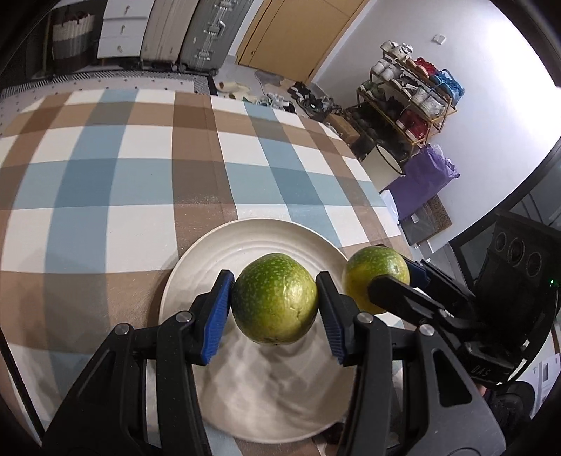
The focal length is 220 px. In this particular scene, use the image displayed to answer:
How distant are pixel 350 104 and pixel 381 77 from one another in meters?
0.771

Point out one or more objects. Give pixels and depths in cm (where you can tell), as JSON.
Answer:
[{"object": "small dark fruit", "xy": [330, 437]}, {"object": "speckled green round fruit", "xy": [275, 298], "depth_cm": 9.7}, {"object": "shoe rack", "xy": [407, 102]}, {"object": "cream plate", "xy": [210, 263], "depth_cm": 19.2}]

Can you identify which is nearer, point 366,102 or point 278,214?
point 278,214

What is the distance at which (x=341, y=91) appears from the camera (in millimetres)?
2229

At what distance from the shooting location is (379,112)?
4.935 feet

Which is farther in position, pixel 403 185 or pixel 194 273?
pixel 403 185

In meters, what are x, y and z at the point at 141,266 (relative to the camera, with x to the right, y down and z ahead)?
(-0.124, 0.043, 0.170)

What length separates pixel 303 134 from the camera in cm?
45.6

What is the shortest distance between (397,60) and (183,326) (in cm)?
210.2

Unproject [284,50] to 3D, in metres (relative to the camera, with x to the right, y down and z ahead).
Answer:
(0.120, -2.076, 2.050)

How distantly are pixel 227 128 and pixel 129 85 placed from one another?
151.0 centimetres

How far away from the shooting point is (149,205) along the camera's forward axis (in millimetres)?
206

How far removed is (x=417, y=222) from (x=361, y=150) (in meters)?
0.760

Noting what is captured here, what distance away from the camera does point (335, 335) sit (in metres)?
0.076

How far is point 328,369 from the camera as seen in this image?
0.620 feet

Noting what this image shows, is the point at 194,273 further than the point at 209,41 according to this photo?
No

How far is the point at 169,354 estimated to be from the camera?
0.054m

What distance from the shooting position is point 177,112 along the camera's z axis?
0.308 metres
